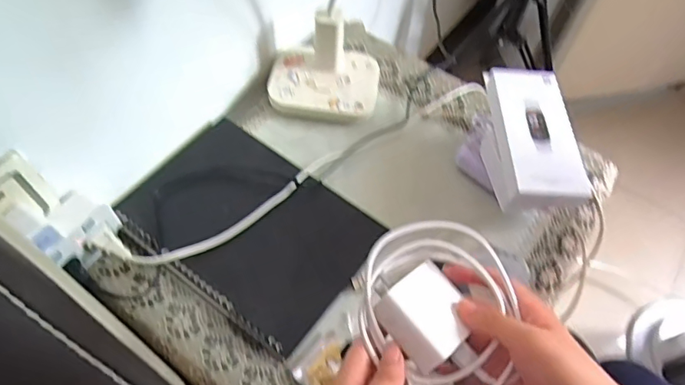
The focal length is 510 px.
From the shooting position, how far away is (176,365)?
0.51 m

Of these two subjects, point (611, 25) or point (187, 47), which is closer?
point (187, 47)

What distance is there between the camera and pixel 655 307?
3.332 ft

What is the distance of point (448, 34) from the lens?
51.89 inches

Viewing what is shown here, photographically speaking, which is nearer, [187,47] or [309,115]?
[187,47]

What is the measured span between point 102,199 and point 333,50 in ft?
1.05

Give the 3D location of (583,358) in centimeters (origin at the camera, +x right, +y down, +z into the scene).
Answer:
(15.0, 10.3, 32.0)

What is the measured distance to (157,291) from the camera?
53.1cm

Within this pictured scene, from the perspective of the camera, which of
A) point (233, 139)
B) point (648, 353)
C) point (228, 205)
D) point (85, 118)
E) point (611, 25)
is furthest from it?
point (611, 25)

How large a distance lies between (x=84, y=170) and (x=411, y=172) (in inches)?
14.01

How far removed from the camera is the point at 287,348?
1.644 ft

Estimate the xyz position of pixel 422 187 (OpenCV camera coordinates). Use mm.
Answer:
(95, -6, 611)

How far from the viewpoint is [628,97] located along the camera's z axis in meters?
1.41

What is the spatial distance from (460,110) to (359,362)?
1.428ft

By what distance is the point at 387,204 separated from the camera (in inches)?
23.57

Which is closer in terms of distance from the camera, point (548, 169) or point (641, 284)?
point (548, 169)

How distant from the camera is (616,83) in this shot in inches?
55.84

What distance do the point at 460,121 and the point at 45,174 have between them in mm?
476

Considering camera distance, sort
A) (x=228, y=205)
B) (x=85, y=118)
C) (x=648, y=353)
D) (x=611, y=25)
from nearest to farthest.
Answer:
(x=85, y=118) < (x=228, y=205) < (x=648, y=353) < (x=611, y=25)

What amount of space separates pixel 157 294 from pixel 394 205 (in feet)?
0.90

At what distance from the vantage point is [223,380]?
0.49 metres

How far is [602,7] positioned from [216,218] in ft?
4.25

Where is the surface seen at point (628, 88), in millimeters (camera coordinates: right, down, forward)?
(782, -284, 1407)
